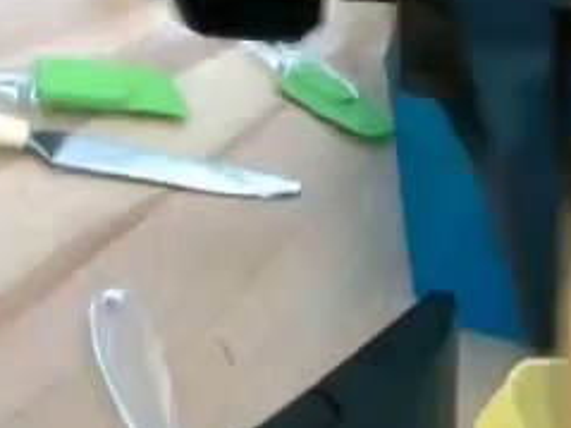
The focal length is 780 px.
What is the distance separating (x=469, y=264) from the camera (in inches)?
11.86

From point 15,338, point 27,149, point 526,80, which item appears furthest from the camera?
point 27,149

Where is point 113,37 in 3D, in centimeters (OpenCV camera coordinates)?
(-7.9, -8.6, 40.0)

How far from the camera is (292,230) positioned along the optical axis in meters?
0.339

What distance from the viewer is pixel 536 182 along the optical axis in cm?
14.0

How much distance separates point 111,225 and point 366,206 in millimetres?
119

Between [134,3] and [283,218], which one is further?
[134,3]

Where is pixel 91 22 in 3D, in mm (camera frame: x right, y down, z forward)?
(-90, -93, 404)

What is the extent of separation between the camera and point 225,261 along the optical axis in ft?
1.024

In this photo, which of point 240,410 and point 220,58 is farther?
point 220,58

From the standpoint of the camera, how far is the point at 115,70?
0.369 metres

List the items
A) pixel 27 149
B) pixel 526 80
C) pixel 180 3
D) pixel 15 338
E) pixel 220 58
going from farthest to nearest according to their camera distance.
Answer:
1. pixel 220 58
2. pixel 27 149
3. pixel 15 338
4. pixel 180 3
5. pixel 526 80

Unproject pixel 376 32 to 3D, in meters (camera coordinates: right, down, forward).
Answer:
(0.062, -0.123, 0.520)

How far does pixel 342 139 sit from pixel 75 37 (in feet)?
0.437

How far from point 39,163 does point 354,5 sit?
0.940 feet

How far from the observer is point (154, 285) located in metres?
0.292

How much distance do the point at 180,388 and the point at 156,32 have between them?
217mm

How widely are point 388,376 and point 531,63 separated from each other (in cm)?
8.5

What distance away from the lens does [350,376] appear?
78 millimetres

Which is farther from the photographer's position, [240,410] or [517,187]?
[240,410]

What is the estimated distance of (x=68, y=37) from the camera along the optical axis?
386 mm

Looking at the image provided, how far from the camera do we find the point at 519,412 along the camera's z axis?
0.688 feet

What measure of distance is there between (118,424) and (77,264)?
0.064 meters
